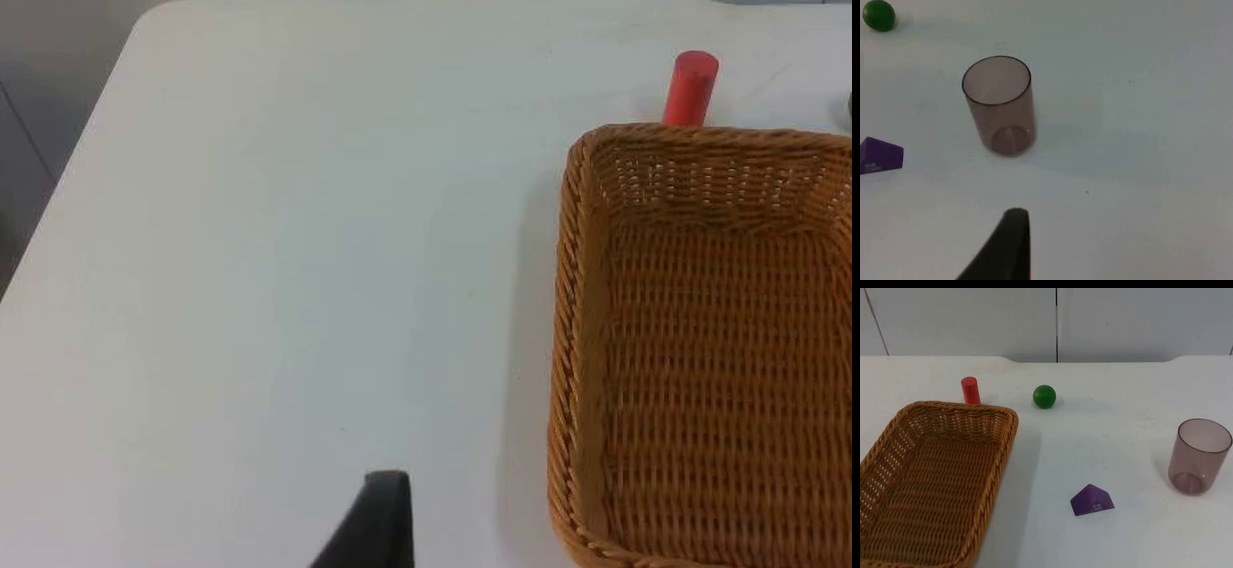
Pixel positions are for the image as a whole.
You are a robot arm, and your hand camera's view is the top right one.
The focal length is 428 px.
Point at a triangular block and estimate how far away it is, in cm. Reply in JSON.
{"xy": [876, 156], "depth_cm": 46.5}
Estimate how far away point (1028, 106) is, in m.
0.43
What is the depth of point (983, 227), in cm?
42.7
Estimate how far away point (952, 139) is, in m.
0.50
